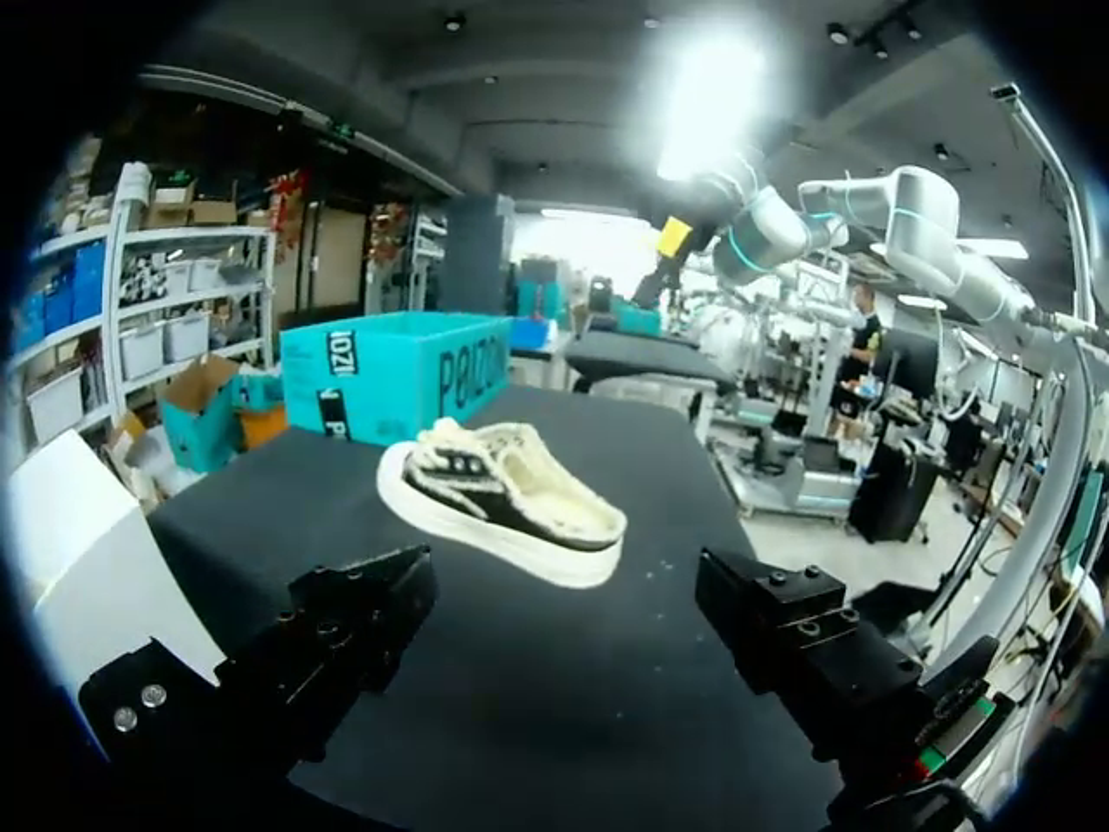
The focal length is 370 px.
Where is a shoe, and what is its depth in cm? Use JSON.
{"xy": [487, 489], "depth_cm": 27.6}
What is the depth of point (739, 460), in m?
2.29
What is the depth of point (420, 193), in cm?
427.5
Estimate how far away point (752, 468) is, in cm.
217.0
